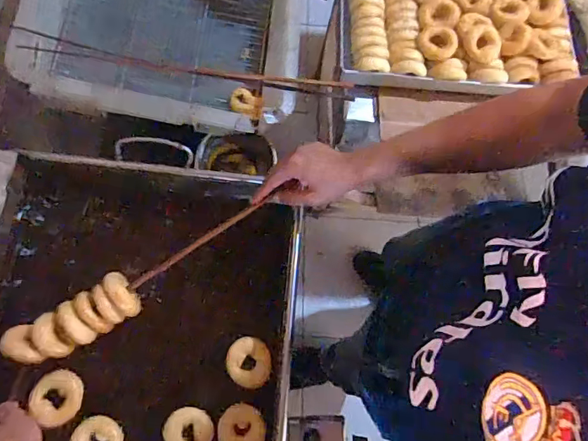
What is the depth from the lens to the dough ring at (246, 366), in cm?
75.0
